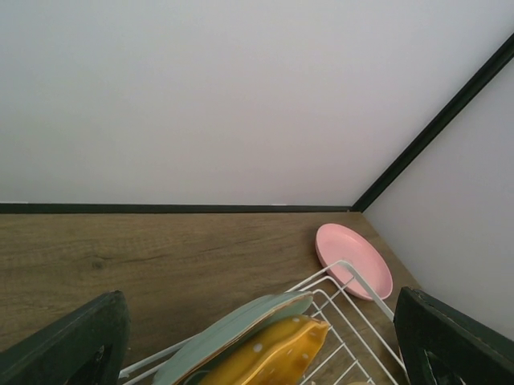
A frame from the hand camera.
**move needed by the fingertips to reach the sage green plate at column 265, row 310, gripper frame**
Right: 0.3 cm, then down: 10.8 cm, then forward: 10.7 cm

